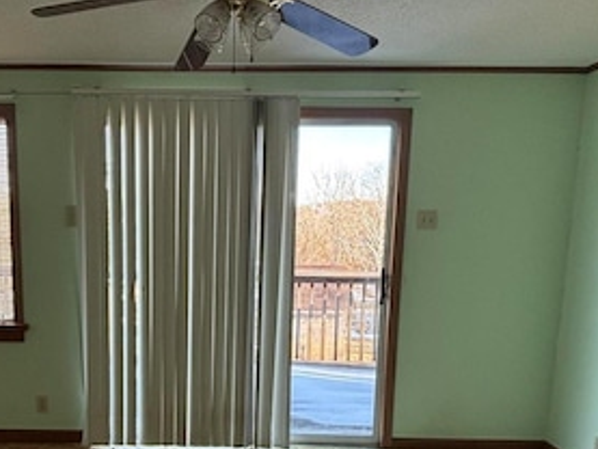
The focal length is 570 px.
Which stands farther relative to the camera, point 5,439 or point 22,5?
point 5,439

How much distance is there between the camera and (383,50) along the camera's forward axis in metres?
3.40

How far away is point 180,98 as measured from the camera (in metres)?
3.44

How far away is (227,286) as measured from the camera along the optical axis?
11.3 feet

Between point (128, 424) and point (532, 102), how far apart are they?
3142 mm

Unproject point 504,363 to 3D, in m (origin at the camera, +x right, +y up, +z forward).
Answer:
(1.26, -0.91, 3.76)

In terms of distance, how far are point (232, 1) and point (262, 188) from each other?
1648 millimetres

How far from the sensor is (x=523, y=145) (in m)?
3.79

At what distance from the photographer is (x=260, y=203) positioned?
347 centimetres

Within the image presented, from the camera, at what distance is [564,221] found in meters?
3.82

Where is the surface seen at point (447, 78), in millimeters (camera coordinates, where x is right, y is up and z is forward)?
(839, 826, 3735)

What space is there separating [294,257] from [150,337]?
101cm

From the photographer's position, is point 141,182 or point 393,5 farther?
point 141,182

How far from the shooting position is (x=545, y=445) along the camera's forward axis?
12.3 feet

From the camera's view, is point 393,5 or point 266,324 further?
point 266,324

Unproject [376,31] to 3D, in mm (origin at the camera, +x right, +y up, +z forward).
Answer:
(342, 912, 3050)

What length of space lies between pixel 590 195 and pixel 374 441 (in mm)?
1948

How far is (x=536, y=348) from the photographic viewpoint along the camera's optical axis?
379 cm

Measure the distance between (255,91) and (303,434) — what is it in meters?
2.20

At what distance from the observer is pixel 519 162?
3.78 meters

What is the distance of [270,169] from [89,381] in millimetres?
1714
